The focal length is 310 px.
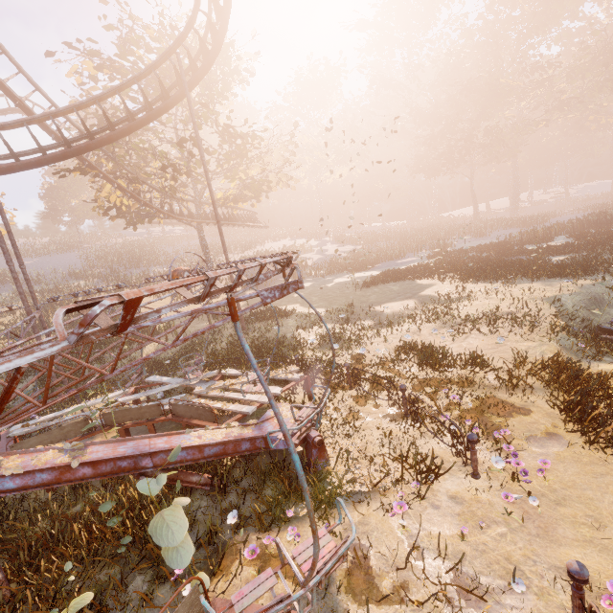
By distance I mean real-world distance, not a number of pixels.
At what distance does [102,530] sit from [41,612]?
98 cm

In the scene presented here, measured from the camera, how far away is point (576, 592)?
2.87 metres

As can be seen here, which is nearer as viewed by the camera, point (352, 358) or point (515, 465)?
point (515, 465)

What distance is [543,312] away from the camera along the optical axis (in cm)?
994

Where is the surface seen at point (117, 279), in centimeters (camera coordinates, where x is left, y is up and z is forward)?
(2058, 297, 3334)

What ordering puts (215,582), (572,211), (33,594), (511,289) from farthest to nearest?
1. (572,211)
2. (511,289)
3. (33,594)
4. (215,582)

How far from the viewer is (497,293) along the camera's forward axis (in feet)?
42.2

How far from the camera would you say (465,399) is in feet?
22.9

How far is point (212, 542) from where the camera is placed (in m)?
4.71

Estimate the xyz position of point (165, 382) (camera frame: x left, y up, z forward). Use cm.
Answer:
(452, -243, 980)

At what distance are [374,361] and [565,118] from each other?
218 feet

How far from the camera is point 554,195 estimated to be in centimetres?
7950

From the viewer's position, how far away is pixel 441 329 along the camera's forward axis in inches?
443

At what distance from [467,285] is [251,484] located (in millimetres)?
13837

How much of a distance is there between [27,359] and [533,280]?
53.4 ft

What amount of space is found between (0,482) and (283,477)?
12.6 feet

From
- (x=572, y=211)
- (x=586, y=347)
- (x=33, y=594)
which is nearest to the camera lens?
(x=33, y=594)

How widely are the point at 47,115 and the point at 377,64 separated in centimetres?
6642

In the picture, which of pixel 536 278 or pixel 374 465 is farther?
pixel 536 278

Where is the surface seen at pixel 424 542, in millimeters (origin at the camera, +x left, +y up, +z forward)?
(-1572, -3138, 4074)

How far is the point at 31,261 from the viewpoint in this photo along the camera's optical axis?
45.7 m

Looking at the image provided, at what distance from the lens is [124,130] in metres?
12.6
